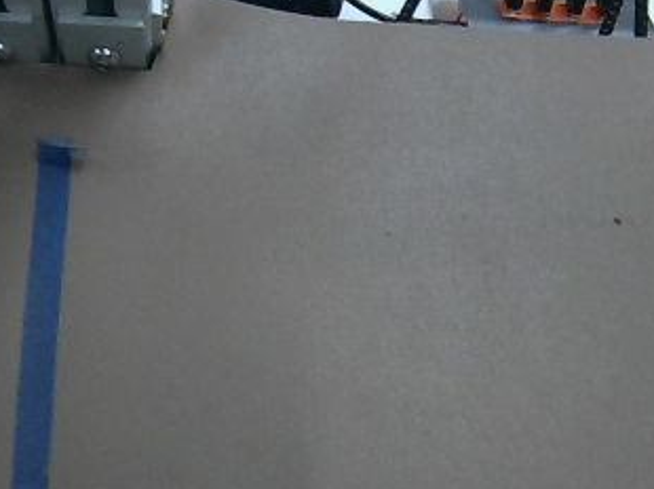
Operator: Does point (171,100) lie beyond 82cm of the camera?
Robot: No
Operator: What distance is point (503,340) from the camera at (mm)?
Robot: ~307mm
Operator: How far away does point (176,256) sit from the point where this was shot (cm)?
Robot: ~30.4cm
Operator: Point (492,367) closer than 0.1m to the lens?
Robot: No
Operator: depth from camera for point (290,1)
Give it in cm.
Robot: ~43.5cm
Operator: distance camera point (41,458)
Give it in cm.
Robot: ~27.0cm
